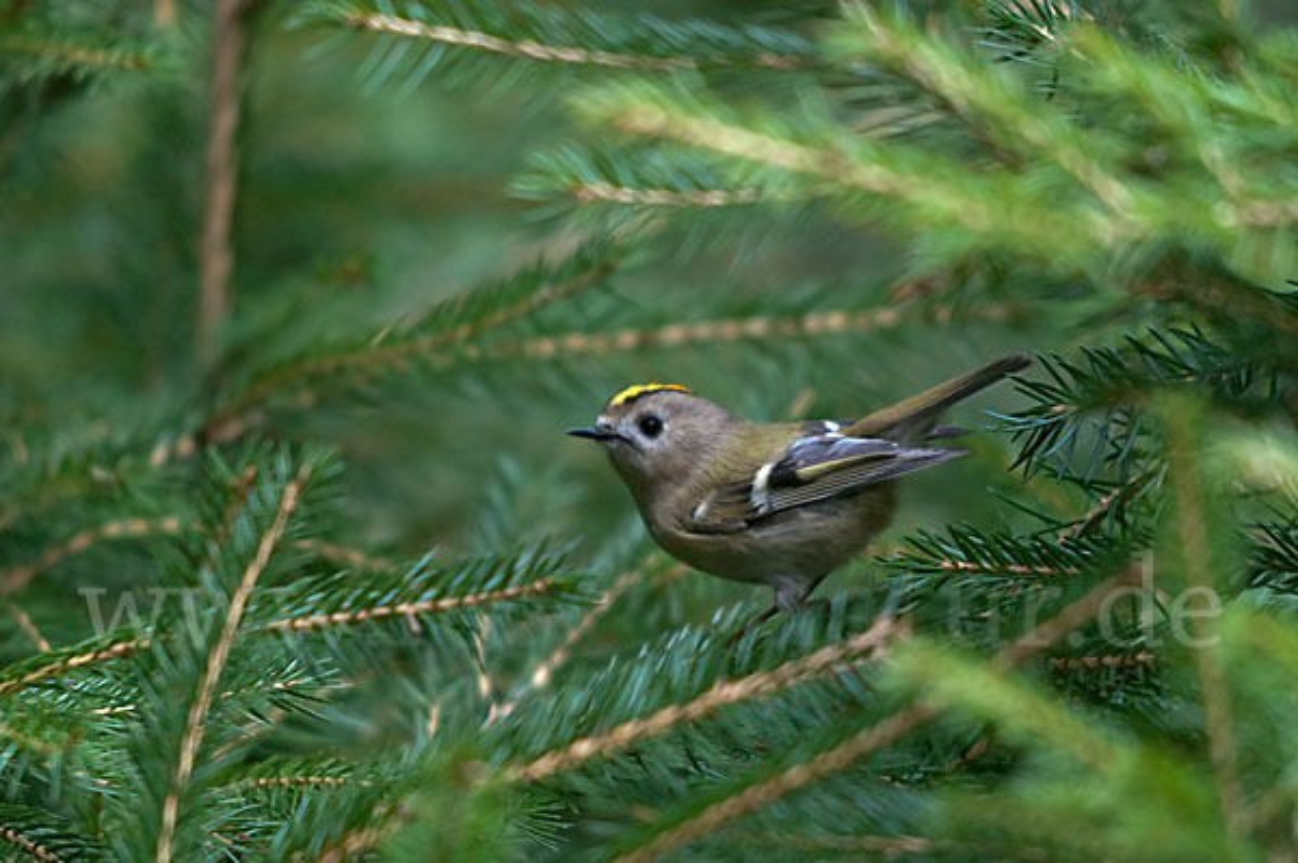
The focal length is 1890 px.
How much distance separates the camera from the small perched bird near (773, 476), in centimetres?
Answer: 41.9 centimetres
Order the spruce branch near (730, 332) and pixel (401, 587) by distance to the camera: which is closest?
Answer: pixel (401, 587)
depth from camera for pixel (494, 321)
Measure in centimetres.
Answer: 38.3 centimetres
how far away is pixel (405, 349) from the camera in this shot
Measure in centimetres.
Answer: 38.3 centimetres
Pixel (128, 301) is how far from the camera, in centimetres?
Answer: 45.9 centimetres
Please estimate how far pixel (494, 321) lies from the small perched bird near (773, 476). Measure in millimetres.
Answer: 77 millimetres
